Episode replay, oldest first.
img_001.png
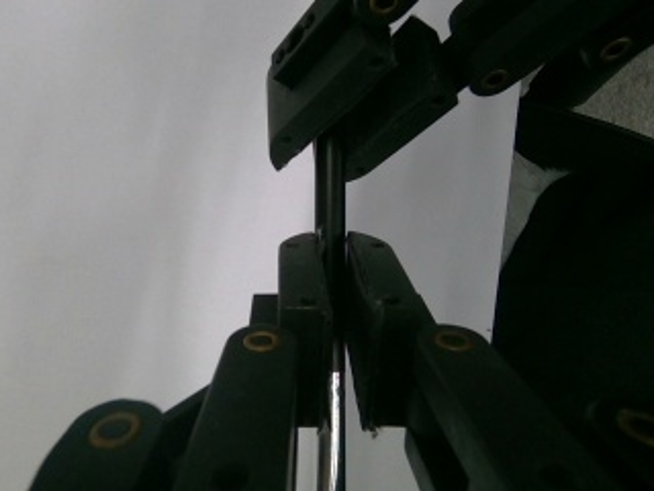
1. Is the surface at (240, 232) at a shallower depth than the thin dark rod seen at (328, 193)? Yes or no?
no
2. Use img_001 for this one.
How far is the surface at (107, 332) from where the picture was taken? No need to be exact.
around 18 centimeters
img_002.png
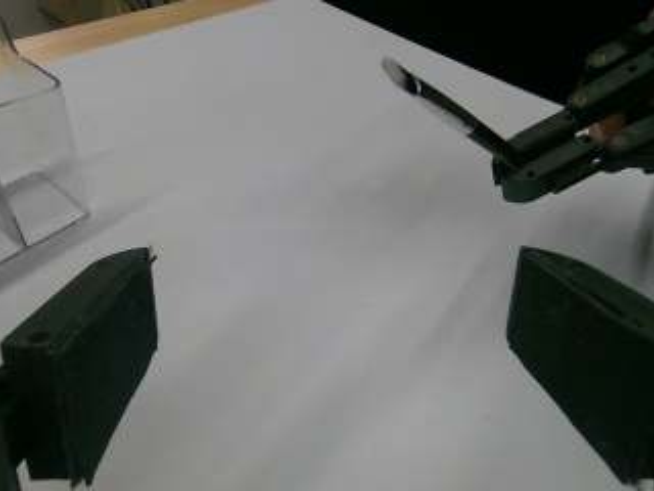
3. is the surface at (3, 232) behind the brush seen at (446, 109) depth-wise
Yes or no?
yes
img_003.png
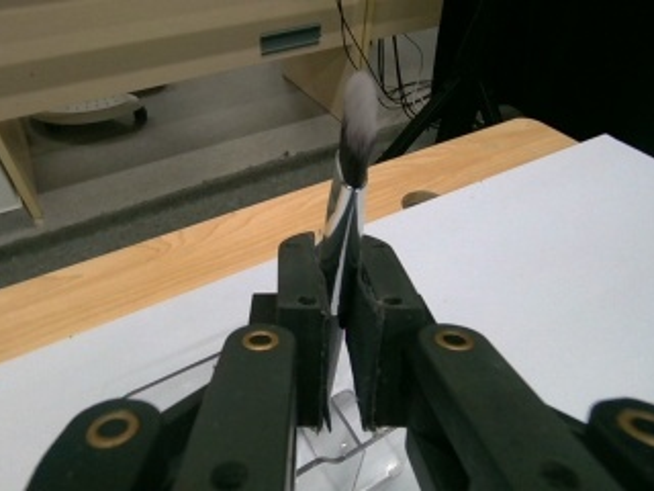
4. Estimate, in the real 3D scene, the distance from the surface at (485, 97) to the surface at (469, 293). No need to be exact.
around 130 centimeters
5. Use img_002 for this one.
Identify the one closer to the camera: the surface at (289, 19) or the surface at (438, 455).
the surface at (438, 455)
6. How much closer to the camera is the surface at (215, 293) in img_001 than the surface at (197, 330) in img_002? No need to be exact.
3 centimeters
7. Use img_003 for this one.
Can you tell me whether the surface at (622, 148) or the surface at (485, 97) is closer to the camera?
the surface at (622, 148)
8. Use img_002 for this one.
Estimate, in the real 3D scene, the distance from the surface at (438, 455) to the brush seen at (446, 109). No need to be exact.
around 15 centimeters
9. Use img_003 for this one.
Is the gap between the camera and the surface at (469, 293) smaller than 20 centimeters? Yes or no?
no
